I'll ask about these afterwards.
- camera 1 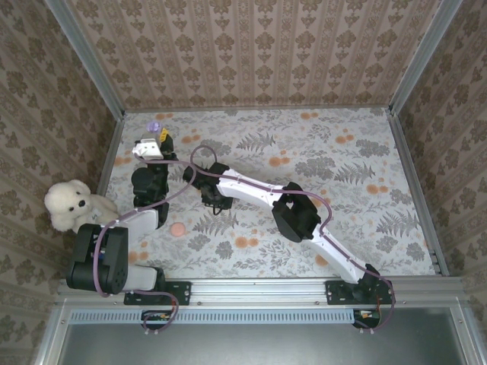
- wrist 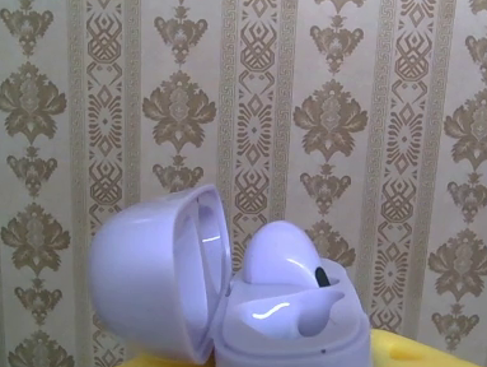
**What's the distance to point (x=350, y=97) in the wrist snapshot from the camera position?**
Estimated at 452 millimetres.

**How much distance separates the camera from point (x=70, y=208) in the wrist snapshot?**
That's 503 millimetres.

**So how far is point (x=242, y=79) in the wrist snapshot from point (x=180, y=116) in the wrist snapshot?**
approx 67 millimetres

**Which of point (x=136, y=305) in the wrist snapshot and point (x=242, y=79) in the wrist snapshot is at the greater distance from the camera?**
Farther: point (x=242, y=79) in the wrist snapshot

